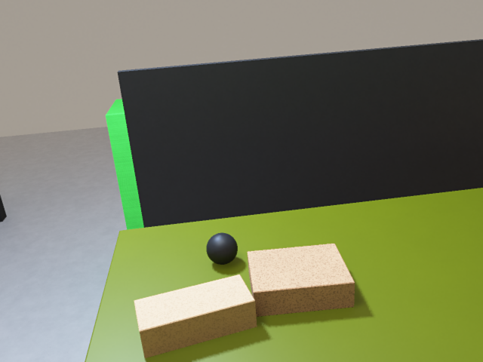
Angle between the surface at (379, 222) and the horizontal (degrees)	0
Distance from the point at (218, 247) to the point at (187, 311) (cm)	12
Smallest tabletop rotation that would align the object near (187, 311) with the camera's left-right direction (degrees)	18
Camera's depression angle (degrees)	22
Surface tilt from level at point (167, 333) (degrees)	90
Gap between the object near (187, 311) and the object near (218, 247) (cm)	6
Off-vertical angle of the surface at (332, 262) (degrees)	90
